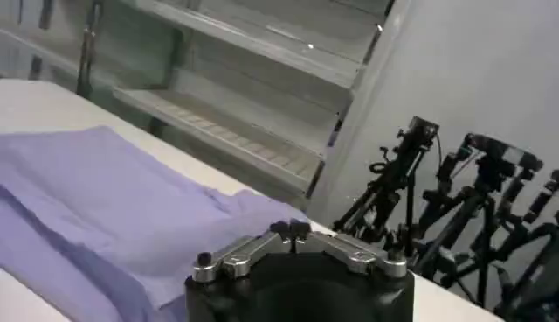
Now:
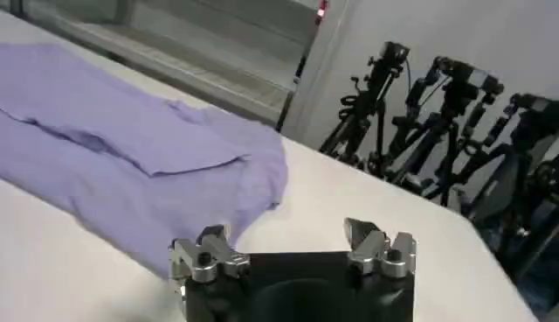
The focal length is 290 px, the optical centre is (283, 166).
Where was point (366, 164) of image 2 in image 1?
[395, 235]
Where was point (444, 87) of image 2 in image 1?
[477, 161]
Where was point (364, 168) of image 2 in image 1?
[393, 239]
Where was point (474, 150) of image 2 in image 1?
[514, 226]
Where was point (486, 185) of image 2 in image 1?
[530, 269]
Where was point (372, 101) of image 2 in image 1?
[401, 175]
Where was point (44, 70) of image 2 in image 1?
[99, 157]
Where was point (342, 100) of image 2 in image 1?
[371, 166]
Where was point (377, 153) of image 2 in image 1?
[407, 225]
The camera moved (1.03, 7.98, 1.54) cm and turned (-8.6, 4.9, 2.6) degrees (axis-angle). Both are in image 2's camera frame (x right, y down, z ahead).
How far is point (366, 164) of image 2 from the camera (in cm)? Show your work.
Same point in image 1: (395, 235)
Lens distortion: small
With the camera's turn undone = (395, 235) rotated by (8.6, -4.9, -2.6) degrees = (367, 185)
Parallax in y = 185 − 164 = 21 px
Pixels from centre = 185 − 166 = 19 px
Depth = (focal length × move down − pixels from centre × move ahead) ÷ parallax = (290 × 7.98 − 19 × 1.54) ÷ 21 = (2314.2 − 29.26) ÷ 21 = 2284.94 ÷ 21 = 108.8 cm
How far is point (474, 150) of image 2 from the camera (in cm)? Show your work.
Same point in image 1: (514, 226)
Lens distortion: small
With the camera's turn undone = (514, 226) rotated by (8.6, -4.9, -2.6) degrees = (474, 170)
Parallax in y = 170 − 150 = 20 px
Pixels from centre = 170 − 166 = 4 px
Depth = (focal length × move down − pixels from centre × move ahead) ÷ parallax = (290 × 7.98 − 4 × 1.54) ÷ 20 = (2314.2 − 6.16) ÷ 20 = 2308.04 ÷ 20 = 115.4 cm
